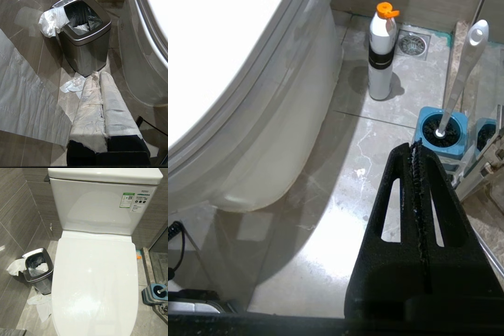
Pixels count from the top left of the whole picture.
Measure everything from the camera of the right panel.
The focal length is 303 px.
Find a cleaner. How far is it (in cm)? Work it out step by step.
Pixel: (381, 56)
Edge pixels: (368, 50), (394, 51)
Span in the image = √((394 − 368)² + (51 − 50)²) = 26 px
Real span ≈ 5.6 cm
Depth = focal length × real span ÷ span in the image = 303 × 5.6 ÷ 26 = 65.3 cm
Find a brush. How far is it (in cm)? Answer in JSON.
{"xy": [462, 70], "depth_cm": 40.4}
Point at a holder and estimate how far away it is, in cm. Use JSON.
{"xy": [443, 132], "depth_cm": 58.3}
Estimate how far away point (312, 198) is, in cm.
68.4
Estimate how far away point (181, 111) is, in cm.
29.2
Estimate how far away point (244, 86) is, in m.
0.335
